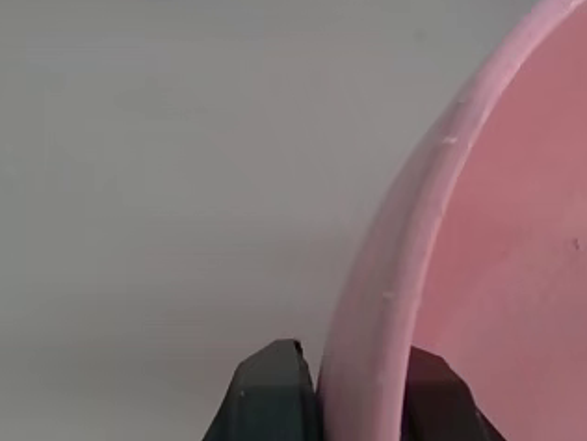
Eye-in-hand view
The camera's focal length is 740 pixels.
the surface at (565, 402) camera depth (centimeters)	13
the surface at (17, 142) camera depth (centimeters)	15
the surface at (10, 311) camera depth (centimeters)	14
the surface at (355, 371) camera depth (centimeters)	7
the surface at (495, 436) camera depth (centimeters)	7
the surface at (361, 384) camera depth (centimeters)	7
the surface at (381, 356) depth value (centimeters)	7
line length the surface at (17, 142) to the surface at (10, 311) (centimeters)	4
